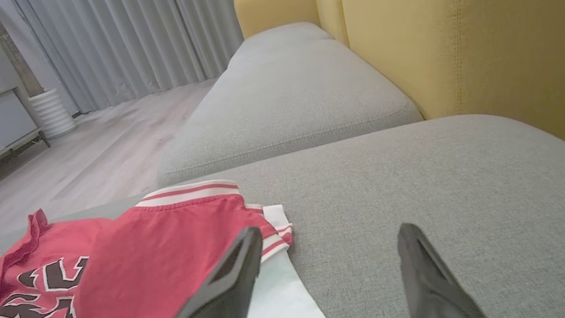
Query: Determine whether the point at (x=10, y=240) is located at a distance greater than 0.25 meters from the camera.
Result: Yes
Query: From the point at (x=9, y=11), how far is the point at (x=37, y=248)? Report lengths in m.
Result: 3.897
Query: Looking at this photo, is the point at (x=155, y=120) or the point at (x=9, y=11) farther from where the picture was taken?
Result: point at (x=9, y=11)
